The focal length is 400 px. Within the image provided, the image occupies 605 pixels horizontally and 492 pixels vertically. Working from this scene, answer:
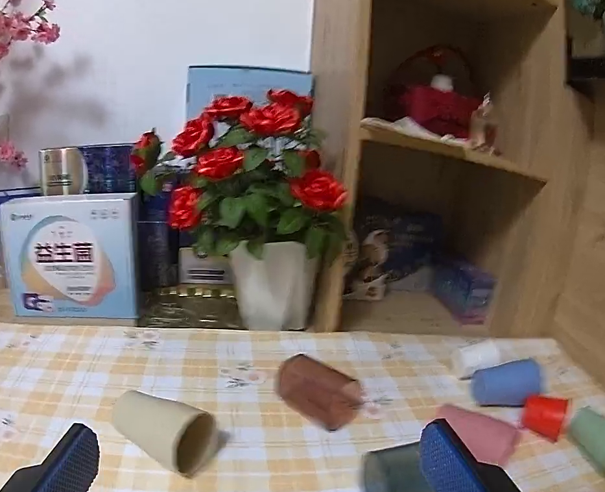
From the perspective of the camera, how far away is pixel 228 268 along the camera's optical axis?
2.998 ft

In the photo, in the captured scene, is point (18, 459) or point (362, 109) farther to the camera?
point (362, 109)

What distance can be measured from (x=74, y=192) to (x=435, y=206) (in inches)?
34.53

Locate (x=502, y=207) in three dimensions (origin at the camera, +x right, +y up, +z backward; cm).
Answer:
(45.7, 10.2, -83.3)

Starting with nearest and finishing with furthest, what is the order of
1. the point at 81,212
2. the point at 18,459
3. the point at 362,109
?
the point at 18,459, the point at 362,109, the point at 81,212

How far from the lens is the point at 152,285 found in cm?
84.6

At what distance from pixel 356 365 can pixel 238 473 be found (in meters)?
0.29

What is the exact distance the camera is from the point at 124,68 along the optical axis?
0.84 m

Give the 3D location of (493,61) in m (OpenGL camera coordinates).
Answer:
(0.474, 0.466, -0.827)

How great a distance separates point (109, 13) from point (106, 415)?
2.988 feet

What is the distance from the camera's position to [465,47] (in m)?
0.90

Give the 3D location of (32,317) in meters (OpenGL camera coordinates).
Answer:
(-0.543, -0.128, -0.666)

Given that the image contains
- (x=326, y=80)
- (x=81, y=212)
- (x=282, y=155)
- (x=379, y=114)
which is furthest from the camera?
(x=379, y=114)

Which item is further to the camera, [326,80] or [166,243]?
[166,243]

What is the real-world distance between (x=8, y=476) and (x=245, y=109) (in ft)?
1.90

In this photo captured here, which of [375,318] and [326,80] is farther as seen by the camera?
[375,318]

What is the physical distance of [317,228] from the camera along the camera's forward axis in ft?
1.95

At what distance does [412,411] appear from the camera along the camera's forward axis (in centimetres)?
50.5

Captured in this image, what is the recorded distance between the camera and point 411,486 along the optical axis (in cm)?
31.5

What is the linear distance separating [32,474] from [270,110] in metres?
0.52

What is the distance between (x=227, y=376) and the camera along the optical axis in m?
0.53

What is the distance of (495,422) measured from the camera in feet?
1.27

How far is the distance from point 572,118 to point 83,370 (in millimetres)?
996
